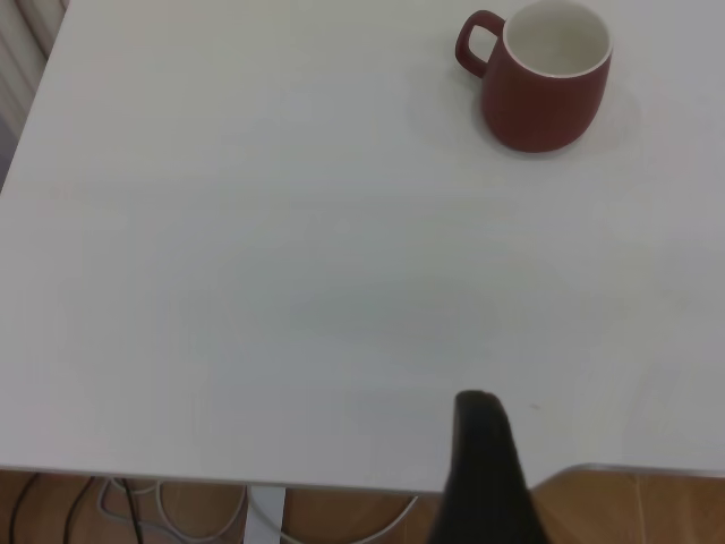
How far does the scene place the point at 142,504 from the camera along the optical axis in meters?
1.30

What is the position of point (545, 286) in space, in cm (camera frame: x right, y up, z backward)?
(12.9, -0.4, -51.2)

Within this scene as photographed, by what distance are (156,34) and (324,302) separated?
0.31 m

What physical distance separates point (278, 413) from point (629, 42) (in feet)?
1.44

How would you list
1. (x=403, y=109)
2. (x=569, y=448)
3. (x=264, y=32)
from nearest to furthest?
(x=569, y=448) → (x=403, y=109) → (x=264, y=32)

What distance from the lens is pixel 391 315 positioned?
0.50 metres

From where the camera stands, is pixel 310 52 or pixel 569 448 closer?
pixel 569 448

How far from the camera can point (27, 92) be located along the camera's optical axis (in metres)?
0.71

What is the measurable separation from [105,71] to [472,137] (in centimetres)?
32.3

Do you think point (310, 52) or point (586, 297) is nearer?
point (586, 297)

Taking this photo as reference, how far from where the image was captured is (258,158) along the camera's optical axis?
56.7cm

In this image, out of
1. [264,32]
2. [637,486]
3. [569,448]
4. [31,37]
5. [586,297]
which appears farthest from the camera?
[637,486]

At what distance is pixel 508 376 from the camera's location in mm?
483

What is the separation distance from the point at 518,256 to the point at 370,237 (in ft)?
0.37

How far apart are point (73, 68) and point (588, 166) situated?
1.465ft

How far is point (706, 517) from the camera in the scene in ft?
3.95

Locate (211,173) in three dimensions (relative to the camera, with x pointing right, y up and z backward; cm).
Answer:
(-12.8, 8.6, -56.1)

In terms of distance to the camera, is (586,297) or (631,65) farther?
(631,65)

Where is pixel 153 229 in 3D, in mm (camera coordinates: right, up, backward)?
(-167, 39, -539)

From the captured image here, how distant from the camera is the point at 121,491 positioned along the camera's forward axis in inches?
51.62

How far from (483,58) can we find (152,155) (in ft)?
0.96

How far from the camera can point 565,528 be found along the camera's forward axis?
3.966ft

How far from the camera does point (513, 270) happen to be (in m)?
0.52
